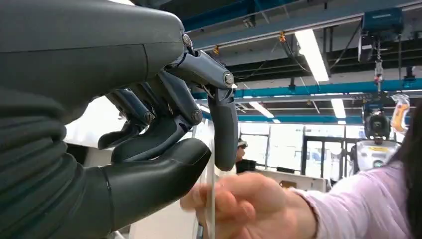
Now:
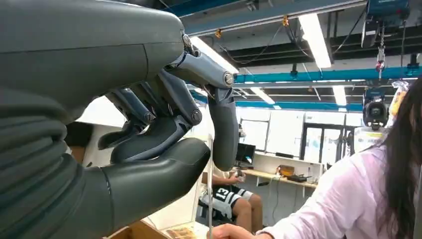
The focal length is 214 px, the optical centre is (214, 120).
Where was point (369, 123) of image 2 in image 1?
[371, 137]
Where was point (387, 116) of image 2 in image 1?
[389, 129]
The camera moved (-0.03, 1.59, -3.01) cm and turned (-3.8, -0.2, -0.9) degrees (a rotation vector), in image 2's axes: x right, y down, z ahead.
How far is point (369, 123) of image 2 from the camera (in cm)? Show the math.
In image 1: (371, 137)
Lens distortion: small
Without the rotation = (371, 137) rotated by (3.8, 0.2, 0.9) degrees = (371, 125)
Disparity in x = 371 - 369 = 2 px, too small to triangulate
Estimated depth ≈ 172.9 cm
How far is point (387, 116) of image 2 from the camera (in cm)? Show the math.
In image 1: (389, 129)
Lens distortion: small
Without the rotation = (389, 129) rotated by (3.8, 0.2, 0.9) degrees = (390, 118)
Disparity in x = 390 - 387 = 3 px, too small to triangulate
Estimated depth ≈ 169.9 cm
